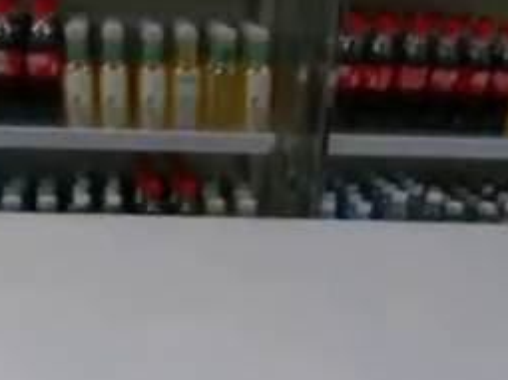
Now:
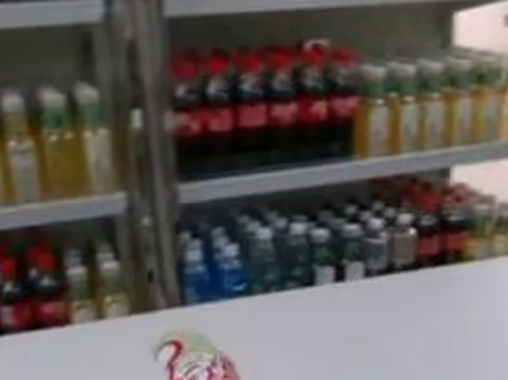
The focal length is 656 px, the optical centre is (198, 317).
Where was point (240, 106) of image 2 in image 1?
[402, 66]
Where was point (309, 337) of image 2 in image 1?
[485, 262]
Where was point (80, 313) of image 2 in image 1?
hidden
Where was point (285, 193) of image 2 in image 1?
[427, 161]
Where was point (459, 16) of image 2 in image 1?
out of view
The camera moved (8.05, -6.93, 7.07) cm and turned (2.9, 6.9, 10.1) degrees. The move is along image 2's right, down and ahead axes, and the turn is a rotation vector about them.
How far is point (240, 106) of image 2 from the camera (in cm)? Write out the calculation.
Same point in image 1: (402, 66)
Lens distortion: small
Without the rotation = (402, 66) rotated by (-2.9, -6.9, -10.1) degrees = (274, 85)
Shift in x = 274 − 240 = 34 px
Pixels from centre = 274 − 198 = 76 px
Depth = (focal length × move right − pixels from centre × move ahead) ÷ shift = (656 × 8.05 − 76 × 7.07) ÷ 34 = (5280.8 − 537.32) ÷ 34 = 4743.48 ÷ 34 = 139.5 cm
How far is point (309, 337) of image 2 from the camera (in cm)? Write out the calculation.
Same point in image 1: (485, 262)
Lens distortion: small
Without the rotation = (485, 262) rotated by (-2.9, -6.9, -10.1) degrees = (384, 256)
Shift in y = 256 − 337 = -81 px
Pixels from centre = 256 − 317 = -61 px
Depth = (focal length × move down − pixels from centre × move ahead) ÷ shift = (656 × (-6.93) − (-61) × 7.07) ÷ (-81) = (-4546.08 − (-431.27)) ÷ (-81) = -4114.81 ÷ (-81) = 50.8 cm
